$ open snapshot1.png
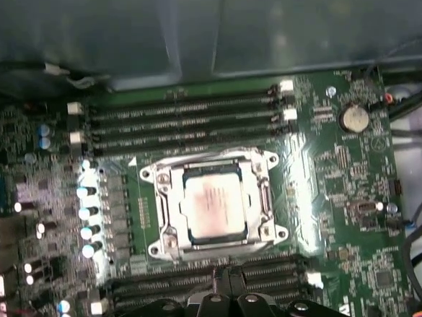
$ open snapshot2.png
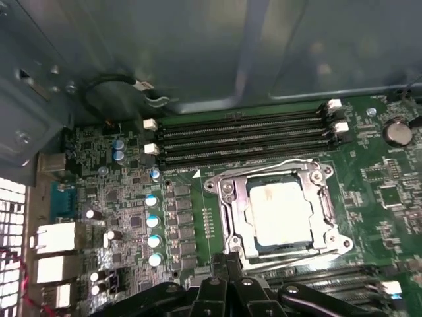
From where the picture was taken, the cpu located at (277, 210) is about 7.6 inches away.
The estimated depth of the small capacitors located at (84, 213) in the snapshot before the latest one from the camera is 7.8 inches.
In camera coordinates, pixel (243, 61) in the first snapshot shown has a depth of 7.6 inches.
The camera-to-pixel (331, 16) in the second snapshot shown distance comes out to 5.5 inches.
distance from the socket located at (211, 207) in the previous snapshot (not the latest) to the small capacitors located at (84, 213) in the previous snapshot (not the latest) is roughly 3.5 inches
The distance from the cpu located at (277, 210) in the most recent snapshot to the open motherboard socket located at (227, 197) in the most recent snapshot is 1.5 inches.
